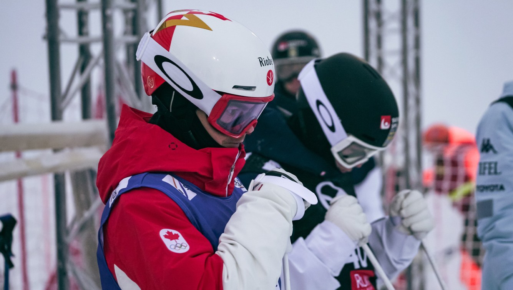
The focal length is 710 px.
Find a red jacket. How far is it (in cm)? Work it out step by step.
Location: (158, 207)
Opposite edges: (150, 115), (168, 287)
Span in pixels = √((168 - 150)² + (287 - 115)²) = 173 px
Real span ≈ 30.8 cm
Distance = focal length · real span / span in pixels = 710 · 30.8 / 173 = 126.4 cm
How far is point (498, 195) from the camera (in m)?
1.95
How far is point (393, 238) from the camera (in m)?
1.85
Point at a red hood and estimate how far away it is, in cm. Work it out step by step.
Location: (164, 157)
Opposite edges: (108, 149), (240, 170)
Span in pixels = √((240 - 108)² + (170 - 149)²) = 134 px
Real span ≈ 25.2 cm
Distance = focal length · real span / span in pixels = 710 · 25.2 / 134 = 133.5 cm
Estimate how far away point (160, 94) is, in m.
1.41
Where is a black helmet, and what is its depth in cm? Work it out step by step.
Location: (345, 109)
Opposite edges: (318, 60), (371, 155)
Span in pixels = √((371 - 318)² + (155 - 60)²) = 109 px
Real span ≈ 26.4 cm
Distance = focal length · real span / span in pixels = 710 · 26.4 / 109 = 172.0 cm
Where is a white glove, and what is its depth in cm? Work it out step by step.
Location: (288, 185)
Opposite edges: (259, 174), (315, 204)
Span in pixels = √((315 - 259)² + (204 - 174)²) = 64 px
Real span ≈ 12.1 cm
Distance = focal length · real span / span in pixels = 710 · 12.1 / 64 = 134.2 cm
